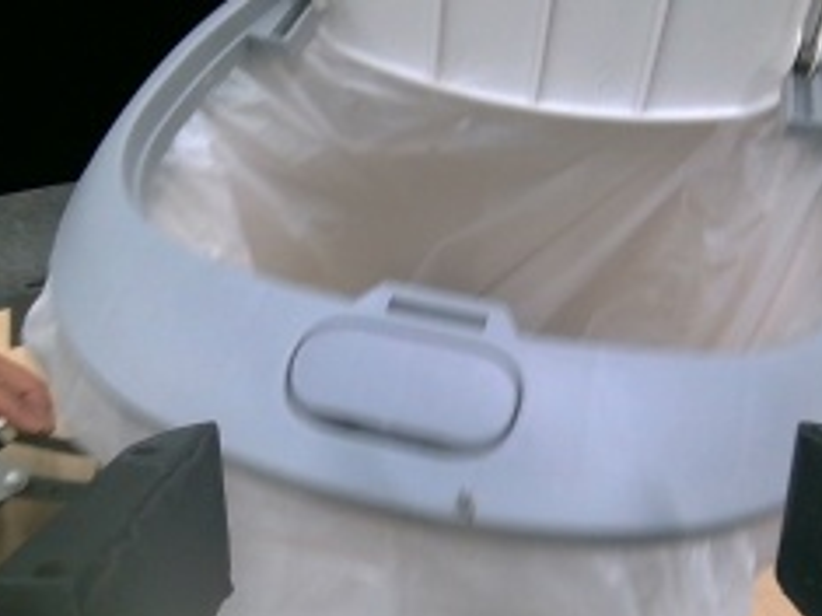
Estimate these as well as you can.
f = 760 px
Prompt: What's your best estimate of how long the oval latch button seen at [407, 390] is?
(1) 41 millimeters
(2) 29 millimeters
Response: (1) 41 millimeters

